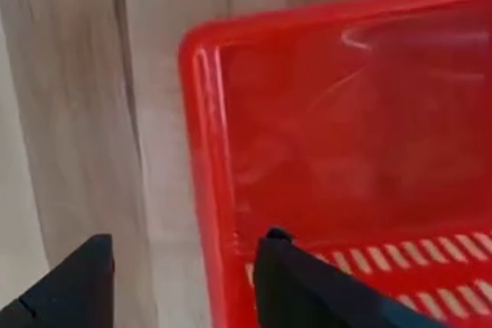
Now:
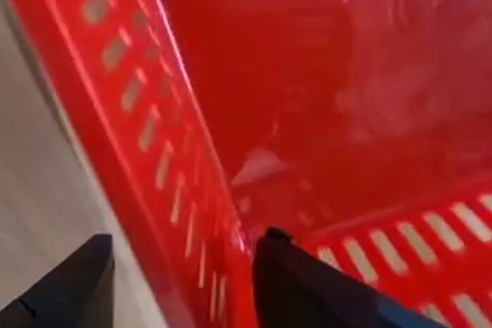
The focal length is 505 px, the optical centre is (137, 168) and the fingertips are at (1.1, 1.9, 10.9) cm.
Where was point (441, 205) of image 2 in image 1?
[381, 242]
